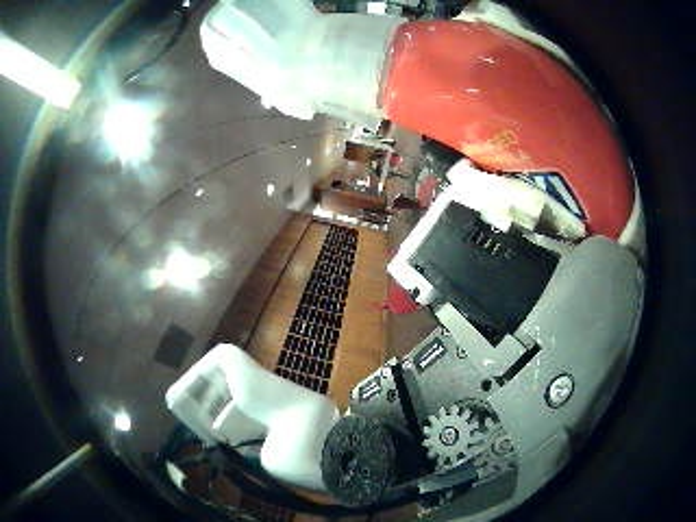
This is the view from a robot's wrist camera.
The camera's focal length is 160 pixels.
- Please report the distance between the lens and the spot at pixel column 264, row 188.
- From where the picture was taken, the spot at pixel column 264, row 188 is about 2.88 meters away.
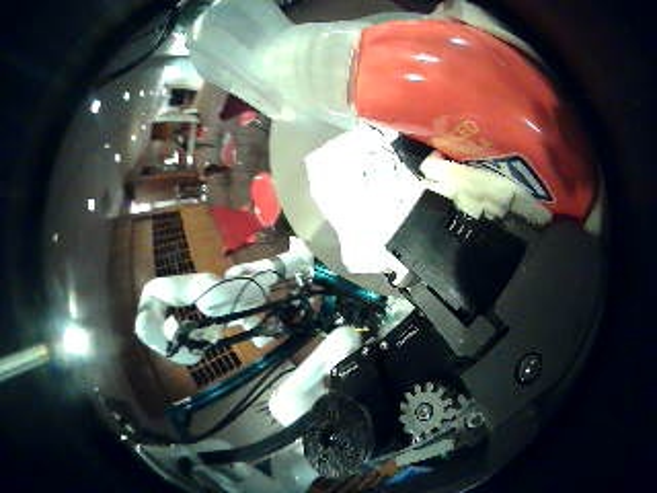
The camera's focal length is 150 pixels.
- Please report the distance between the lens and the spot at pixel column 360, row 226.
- From where the picture was taken, the spot at pixel column 360, row 226 is about 0.33 meters away.
